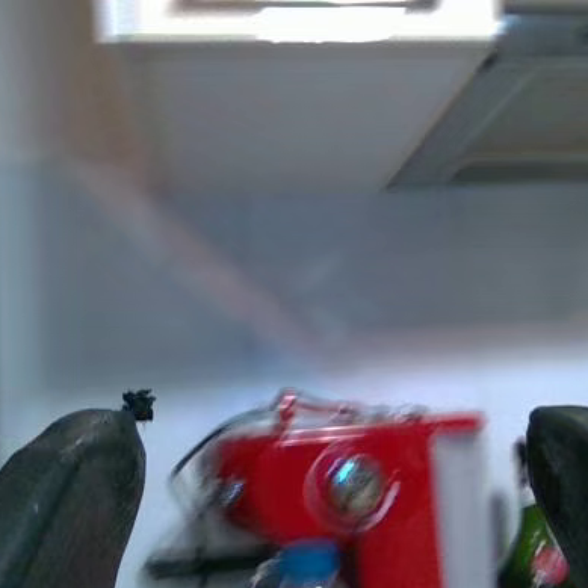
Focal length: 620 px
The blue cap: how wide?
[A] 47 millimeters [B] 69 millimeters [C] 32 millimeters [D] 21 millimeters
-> [D] 21 millimeters
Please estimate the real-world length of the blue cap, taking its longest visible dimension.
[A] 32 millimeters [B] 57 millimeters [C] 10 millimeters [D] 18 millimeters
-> [A] 32 millimeters
